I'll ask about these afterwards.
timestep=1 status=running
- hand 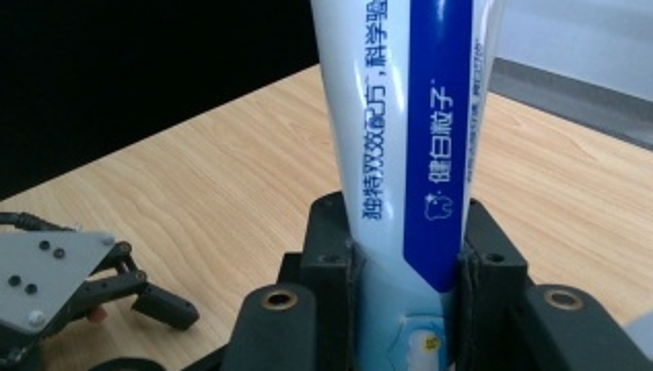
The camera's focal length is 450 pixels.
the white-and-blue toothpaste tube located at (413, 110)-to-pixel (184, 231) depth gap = 320 mm
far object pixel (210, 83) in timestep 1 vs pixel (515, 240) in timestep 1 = pixel (210, 83) in timestep 1
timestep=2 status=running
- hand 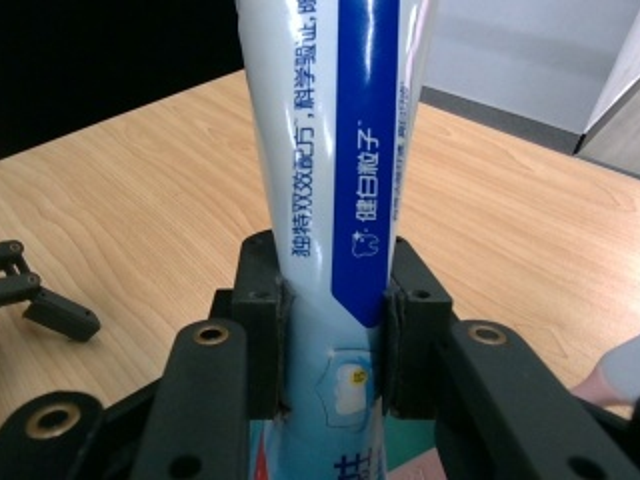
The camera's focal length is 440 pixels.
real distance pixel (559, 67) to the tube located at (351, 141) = 1619 mm
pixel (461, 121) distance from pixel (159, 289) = 347 mm
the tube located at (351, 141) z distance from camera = 75 mm
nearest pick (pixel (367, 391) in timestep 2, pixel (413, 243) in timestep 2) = pixel (367, 391) in timestep 2
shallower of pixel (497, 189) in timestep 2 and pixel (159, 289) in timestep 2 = pixel (159, 289) in timestep 2
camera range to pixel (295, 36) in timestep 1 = 1373 mm
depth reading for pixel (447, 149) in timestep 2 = 422 mm
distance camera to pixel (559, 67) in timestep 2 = 1419 mm
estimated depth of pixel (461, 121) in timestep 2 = 464 mm
